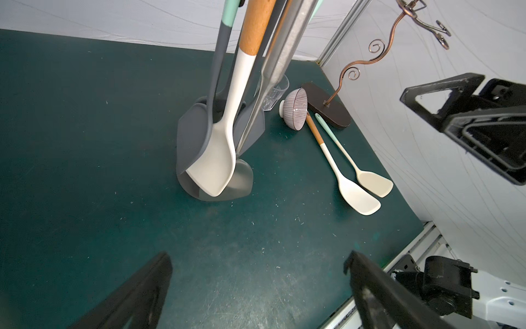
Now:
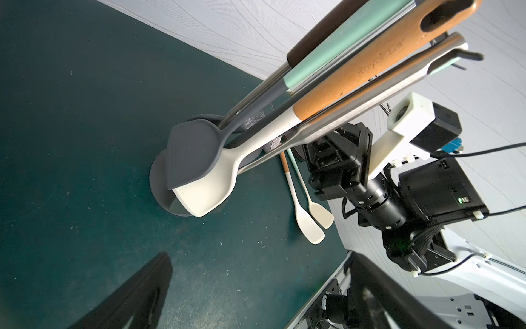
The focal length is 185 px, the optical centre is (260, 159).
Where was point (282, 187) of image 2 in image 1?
[319, 161]
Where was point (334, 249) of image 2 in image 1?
[402, 220]
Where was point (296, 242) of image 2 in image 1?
[345, 217]
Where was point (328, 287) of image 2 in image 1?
[399, 264]
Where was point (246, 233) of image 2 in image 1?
[279, 211]
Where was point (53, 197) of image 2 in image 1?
[105, 197]
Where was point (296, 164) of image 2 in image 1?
[333, 133]
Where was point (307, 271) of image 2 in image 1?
[365, 247]
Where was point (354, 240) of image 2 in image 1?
[433, 209]
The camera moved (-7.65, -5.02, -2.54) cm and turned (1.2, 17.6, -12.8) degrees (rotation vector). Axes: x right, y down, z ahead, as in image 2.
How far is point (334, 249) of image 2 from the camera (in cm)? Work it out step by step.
In image 1: (402, 220)
Lens distortion: small, but non-square pixels can throw off triangulation
Estimated depth: about 67.5 cm
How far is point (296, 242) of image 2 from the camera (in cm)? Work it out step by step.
In image 1: (345, 217)
Lens distortion: small
Without the rotation = (345, 217) rotated by (-1.2, -17.6, 12.8) degrees = (270, 227)
Shift in x = 270 - 296 = -26 px
Pixels from centre = 270 - 260 = 10 px
Depth = (focal length * move right - pixels from centre * move ahead) / shift = (185 * (-7.65) - 10 * (-2.54)) / (-26) = (-1415.25 - (-25.4)) / (-26) = -1389.85 / (-26) = 53.5 cm
